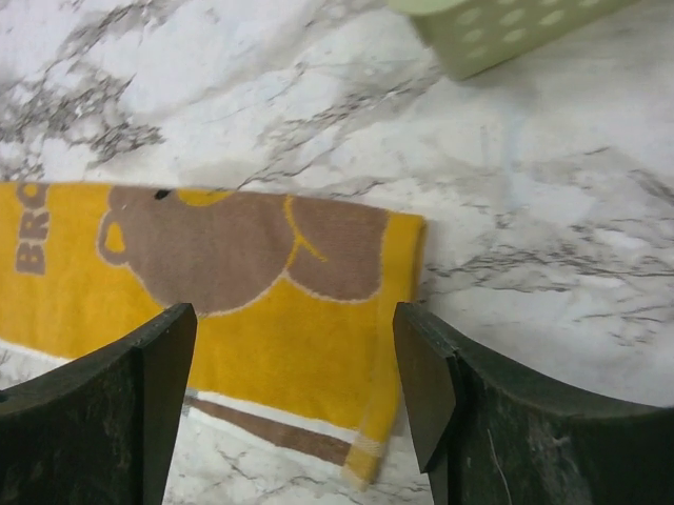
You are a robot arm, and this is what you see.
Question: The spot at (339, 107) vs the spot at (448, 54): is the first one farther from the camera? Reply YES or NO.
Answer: YES

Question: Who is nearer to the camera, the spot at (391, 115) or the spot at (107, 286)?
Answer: Closer: the spot at (391, 115)

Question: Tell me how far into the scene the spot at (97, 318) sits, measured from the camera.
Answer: Roughly 29.3 cm from the viewpoint.

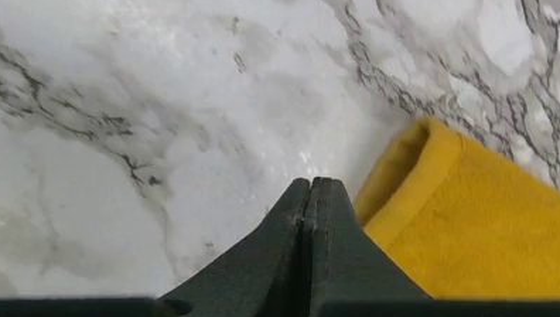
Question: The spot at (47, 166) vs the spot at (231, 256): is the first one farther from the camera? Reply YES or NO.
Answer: YES

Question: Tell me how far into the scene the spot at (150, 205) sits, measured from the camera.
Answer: Roughly 20.7 cm from the viewpoint.

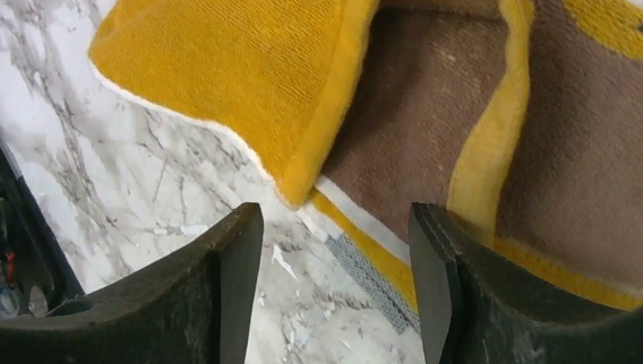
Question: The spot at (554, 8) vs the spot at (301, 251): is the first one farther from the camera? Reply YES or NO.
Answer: NO

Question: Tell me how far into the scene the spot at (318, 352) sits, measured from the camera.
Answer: Roughly 21.8 cm from the viewpoint.

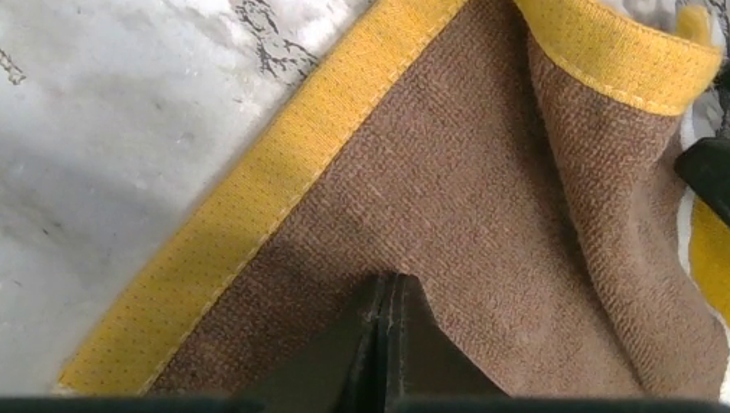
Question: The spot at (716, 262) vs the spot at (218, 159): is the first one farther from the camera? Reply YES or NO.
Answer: YES

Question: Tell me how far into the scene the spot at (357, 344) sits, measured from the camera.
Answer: Roughly 9.8 cm from the viewpoint.

